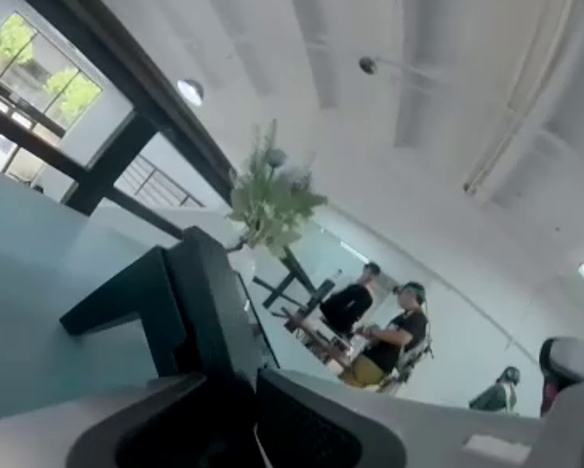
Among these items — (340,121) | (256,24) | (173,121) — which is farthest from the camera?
(340,121)

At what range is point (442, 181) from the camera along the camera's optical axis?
3.396 meters

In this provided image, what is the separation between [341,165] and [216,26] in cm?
315.9

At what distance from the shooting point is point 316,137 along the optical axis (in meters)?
3.986

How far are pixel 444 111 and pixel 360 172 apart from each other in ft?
4.563

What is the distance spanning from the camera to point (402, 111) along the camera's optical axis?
2.940 meters

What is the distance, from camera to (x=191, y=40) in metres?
3.680

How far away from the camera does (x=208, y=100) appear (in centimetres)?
500.0

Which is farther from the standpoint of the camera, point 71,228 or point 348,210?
point 348,210

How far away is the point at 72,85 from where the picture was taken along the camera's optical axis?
3596mm

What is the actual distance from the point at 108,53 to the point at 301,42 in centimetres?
380.4

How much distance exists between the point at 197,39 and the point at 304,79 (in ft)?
7.137

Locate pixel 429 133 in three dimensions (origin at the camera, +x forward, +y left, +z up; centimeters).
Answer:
(308.4, -188.9, 133.5)

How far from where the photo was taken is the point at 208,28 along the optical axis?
333.3cm

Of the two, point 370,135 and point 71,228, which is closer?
point 71,228

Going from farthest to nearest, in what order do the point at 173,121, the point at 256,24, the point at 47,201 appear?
1. the point at 256,24
2. the point at 173,121
3. the point at 47,201

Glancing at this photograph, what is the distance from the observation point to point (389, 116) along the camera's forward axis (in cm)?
326.0

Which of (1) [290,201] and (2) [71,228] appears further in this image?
(1) [290,201]

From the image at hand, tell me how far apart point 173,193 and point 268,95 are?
2740mm

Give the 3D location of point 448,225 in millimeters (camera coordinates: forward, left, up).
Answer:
(3179, -2154, 135)

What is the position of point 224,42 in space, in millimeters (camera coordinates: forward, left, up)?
(3547, 1011, 3407)

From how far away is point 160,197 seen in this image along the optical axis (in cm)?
447.0

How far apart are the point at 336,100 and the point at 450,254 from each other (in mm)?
2812
